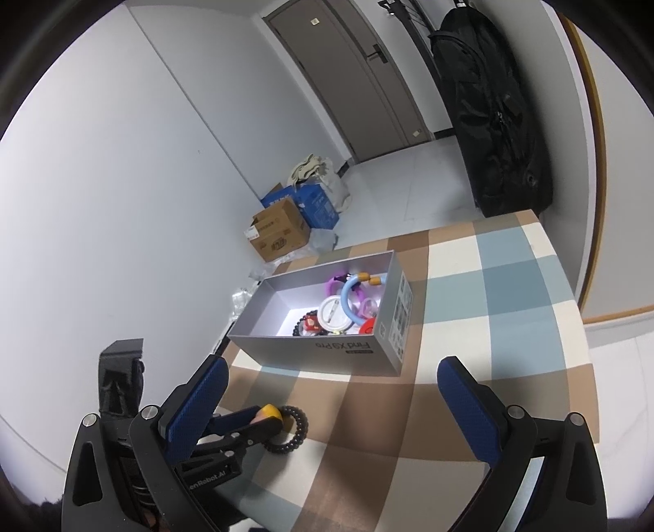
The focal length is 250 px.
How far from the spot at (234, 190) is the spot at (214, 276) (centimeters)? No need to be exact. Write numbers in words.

fifty centimetres

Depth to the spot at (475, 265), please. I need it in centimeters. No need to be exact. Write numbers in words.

twenty-four centimetres

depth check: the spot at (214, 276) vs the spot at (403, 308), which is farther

the spot at (214, 276)

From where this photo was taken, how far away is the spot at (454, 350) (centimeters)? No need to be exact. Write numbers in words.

eighteen centimetres

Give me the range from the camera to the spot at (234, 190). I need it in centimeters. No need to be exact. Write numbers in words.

one hundred thirty centimetres

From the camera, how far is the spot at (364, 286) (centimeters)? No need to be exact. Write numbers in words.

twenty-five centimetres

